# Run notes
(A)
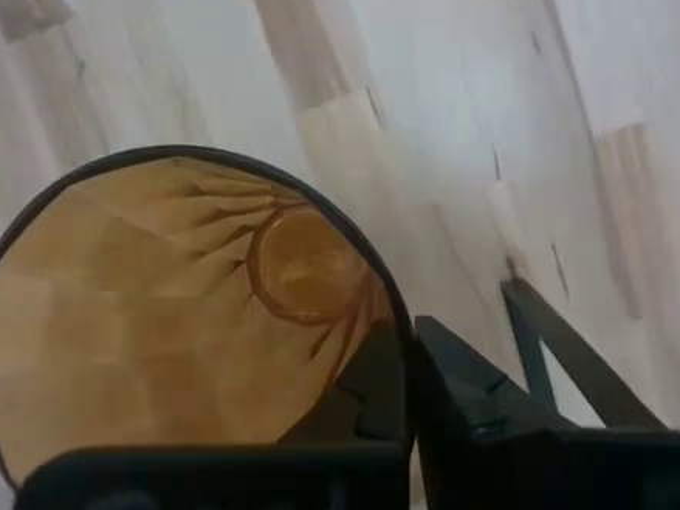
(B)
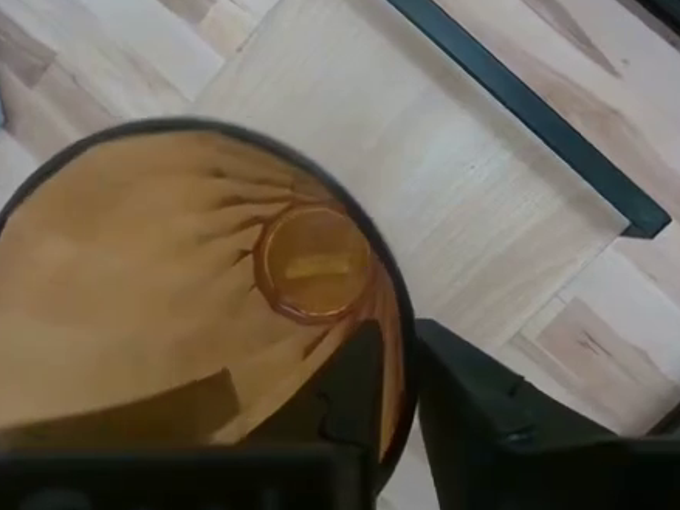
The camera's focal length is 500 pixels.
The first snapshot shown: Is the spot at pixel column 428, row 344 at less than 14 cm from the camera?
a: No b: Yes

b

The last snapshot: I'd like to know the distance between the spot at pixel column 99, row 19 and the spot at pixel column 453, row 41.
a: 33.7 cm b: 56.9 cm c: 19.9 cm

a

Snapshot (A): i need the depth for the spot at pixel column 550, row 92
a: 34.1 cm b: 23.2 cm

b

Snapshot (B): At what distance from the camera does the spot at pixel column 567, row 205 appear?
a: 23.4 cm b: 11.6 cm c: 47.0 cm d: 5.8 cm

a

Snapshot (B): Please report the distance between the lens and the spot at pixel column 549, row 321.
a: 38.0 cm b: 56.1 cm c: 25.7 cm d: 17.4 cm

a

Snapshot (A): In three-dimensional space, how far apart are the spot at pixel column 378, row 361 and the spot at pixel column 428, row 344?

1.2 cm

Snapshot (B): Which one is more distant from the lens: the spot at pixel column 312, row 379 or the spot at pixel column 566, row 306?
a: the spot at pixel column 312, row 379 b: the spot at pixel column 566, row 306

b

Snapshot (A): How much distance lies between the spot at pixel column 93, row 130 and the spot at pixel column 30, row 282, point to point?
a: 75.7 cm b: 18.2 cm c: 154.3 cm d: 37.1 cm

b

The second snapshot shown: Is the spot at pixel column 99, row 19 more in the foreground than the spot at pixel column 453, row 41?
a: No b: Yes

a

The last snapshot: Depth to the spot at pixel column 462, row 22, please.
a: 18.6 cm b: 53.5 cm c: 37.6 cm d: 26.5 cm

c

